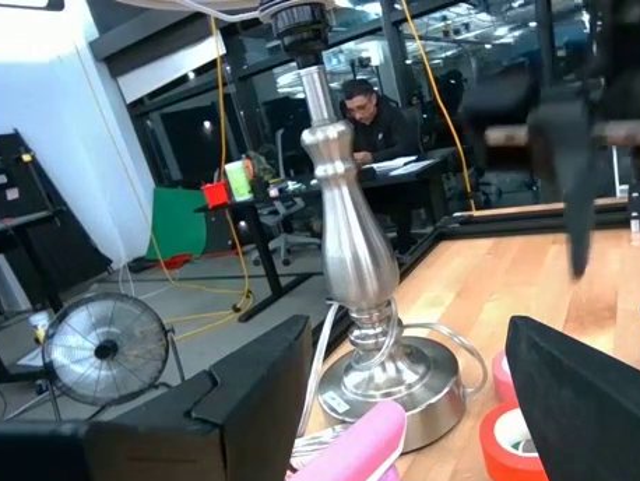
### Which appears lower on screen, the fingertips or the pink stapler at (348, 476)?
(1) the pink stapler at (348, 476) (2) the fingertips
(1)

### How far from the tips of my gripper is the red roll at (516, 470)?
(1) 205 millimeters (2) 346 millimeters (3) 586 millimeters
(1)

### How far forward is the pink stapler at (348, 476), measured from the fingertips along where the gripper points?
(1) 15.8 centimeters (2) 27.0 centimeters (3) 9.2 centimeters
(3)

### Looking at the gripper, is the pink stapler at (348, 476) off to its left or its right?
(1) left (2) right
(1)

